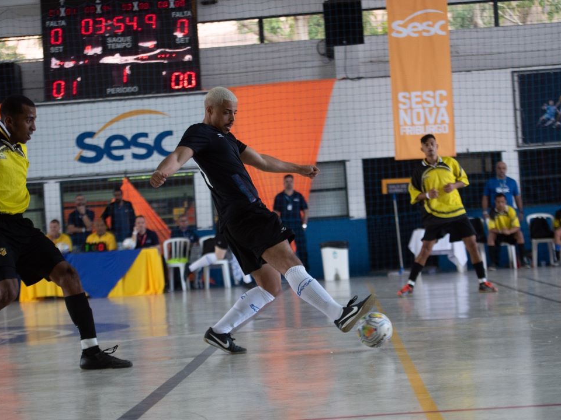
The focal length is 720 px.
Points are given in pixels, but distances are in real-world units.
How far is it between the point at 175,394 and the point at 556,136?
14.7 meters

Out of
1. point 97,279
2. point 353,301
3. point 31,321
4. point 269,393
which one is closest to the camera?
point 269,393

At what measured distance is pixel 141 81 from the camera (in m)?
15.3

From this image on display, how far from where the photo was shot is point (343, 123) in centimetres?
1659

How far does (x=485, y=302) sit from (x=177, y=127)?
1004 centimetres

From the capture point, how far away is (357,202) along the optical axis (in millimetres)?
16650

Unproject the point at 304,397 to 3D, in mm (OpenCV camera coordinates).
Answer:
(117, 929, 3579)

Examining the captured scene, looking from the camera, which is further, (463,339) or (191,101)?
(191,101)

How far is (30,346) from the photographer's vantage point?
656cm

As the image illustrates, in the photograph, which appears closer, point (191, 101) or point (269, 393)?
point (269, 393)

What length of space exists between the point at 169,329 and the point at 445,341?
309 centimetres

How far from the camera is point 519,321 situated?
20.1 feet

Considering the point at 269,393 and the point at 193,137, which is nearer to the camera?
the point at 269,393

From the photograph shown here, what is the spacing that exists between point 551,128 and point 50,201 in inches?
457

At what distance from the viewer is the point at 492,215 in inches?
607

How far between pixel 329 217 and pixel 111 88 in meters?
5.71

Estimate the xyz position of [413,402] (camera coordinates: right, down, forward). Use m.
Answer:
(0.61, 0.88, 3.34)

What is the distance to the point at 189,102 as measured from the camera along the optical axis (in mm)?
16391

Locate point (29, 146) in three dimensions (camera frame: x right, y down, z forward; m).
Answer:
(-5.84, -1.48, 16.63)

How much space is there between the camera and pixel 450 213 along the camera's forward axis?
9.30 metres

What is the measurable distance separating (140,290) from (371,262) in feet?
18.2

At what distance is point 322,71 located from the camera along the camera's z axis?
17374 millimetres

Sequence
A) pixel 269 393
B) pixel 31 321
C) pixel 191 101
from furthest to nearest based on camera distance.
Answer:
pixel 191 101, pixel 31 321, pixel 269 393
